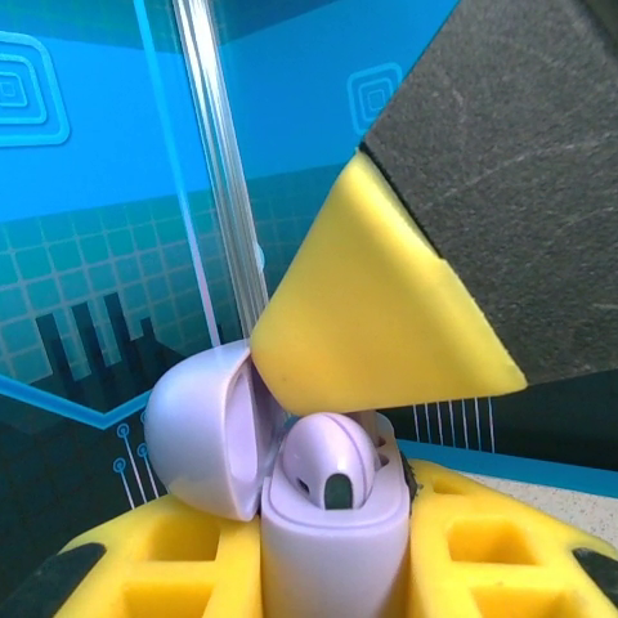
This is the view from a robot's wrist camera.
Quick one: tapping the lid to move it nearer the earbud near (327, 451). left or right side, as seen in the image?
Left.
If I put my fingers on the left side of the earbud near (327, 451), from the camera's view, are they between the earbud near (327, 451) and the lid?
Yes.
